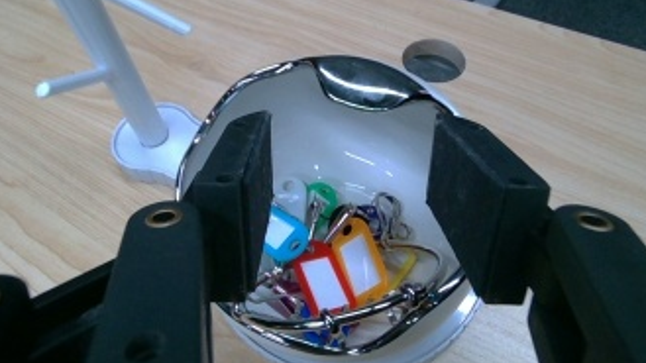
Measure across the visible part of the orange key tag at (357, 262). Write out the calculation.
Real size ≈ 1.8 cm
Edges: (343, 269), (379, 253)
Apparent size = sqrt((379 - 343)^2 + (269 - 253)^2) = 39 px
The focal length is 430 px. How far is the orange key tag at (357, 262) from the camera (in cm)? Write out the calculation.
Depth = focal length * real size / apparent size = 430 * 1.8 / 39 = 19.8 cm
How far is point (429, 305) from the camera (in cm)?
14.6
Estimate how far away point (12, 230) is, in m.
0.274
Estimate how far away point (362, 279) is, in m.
0.195
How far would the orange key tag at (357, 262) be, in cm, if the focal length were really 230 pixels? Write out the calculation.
Depth = focal length * real size / apparent size = 230 * 1.8 / 39 = 10.6 cm
